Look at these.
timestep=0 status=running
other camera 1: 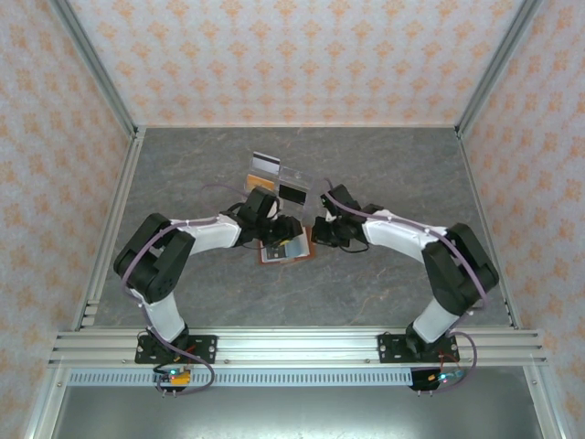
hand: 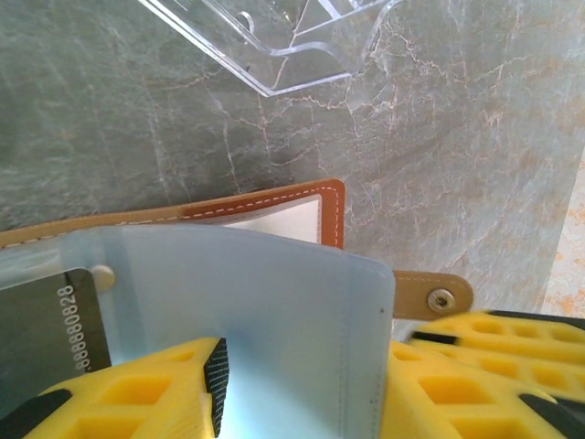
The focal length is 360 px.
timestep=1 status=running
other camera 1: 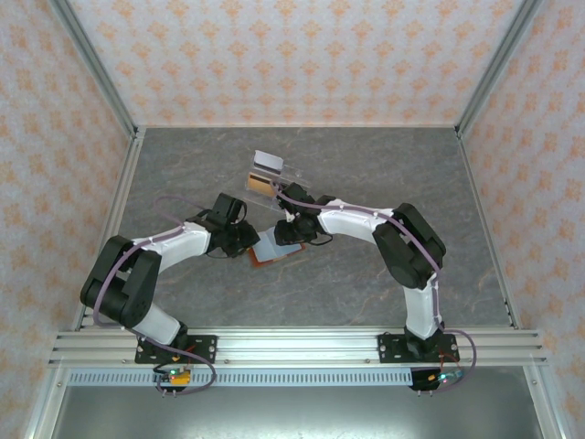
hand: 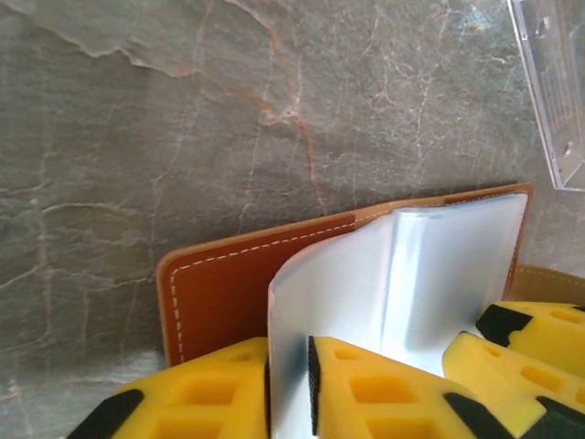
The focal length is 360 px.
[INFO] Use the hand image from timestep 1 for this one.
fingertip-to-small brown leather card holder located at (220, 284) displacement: Left: 18 mm / up: 18 mm / forward: 5 mm
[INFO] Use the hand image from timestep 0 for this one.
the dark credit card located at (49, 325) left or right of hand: Left
